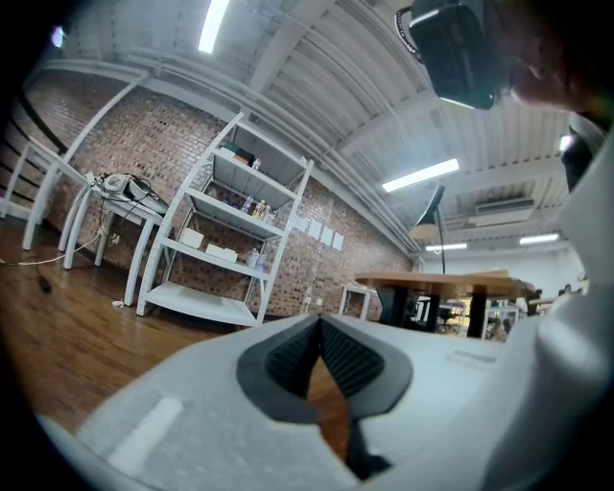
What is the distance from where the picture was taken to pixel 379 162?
2161 mm

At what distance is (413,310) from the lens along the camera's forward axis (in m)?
2.256

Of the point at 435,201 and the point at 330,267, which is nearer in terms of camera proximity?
the point at 435,201

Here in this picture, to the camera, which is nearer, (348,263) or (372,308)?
(348,263)

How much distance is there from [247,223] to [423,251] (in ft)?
16.673

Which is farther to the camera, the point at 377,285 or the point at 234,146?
the point at 234,146

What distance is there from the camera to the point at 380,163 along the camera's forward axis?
7.138 feet

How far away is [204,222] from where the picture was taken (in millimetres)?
1322

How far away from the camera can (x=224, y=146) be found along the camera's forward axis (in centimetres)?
98.1

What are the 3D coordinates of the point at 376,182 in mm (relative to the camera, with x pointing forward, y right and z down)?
(2621, 1321, -1237)

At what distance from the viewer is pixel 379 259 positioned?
3152 millimetres

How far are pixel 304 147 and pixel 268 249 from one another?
159.0 centimetres

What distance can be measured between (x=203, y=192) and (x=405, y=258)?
518.5 cm

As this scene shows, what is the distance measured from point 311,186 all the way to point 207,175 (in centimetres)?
145.2

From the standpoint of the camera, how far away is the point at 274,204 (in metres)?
1.617

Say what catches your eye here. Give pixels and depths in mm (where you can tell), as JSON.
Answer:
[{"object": "wooden table", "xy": [441, 284], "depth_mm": 327}, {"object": "wall", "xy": [125, 163]}]

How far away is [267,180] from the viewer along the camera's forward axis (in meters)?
1.169

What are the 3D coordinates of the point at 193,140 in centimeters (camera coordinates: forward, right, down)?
(121.5, -139.5, -124.1)
